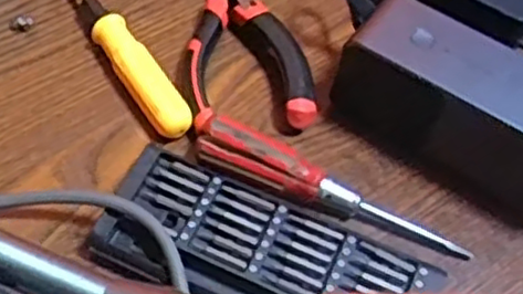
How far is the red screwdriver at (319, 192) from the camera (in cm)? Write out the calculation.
Edges: (195, 131), (470, 254)
True size parallel to the image plane ≈ 14.8 cm
Size in the image = sqrt((470 - 195)^2 + (254 - 131)^2) = 301 px
Focal length ≈ 750 px
Distance from the camera = focal length * true size / size in the image = 750 * 14.8 / 301 = 36.9 cm
